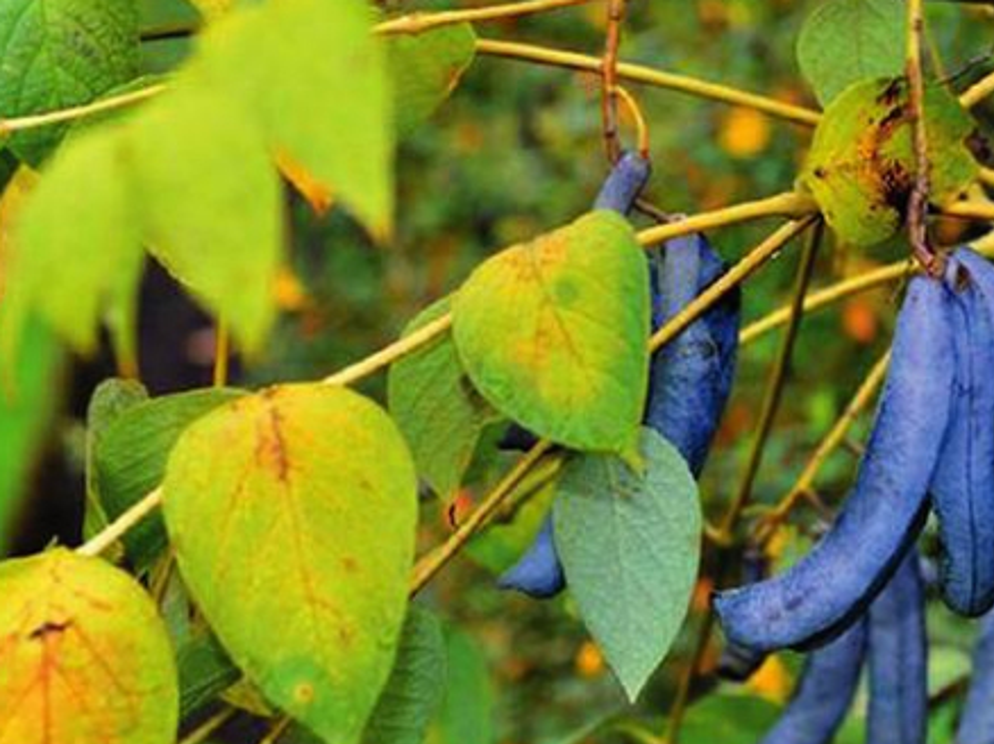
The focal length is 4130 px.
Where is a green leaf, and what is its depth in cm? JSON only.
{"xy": [300, 547], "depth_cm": 87.4}
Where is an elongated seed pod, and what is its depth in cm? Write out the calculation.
Pixel: (870, 495)
Endpoints: (784, 645), (942, 286)
Span in the image = √((942 − 784)² + (645 − 286)²) = 392 px
Actual span ≈ 8.9 cm
Depth = focal length × actual span / span in the image = 4130 × 8.9 / 392 = 93.8 cm
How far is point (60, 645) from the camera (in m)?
0.88
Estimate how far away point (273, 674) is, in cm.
86.9
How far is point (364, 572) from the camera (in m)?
0.88
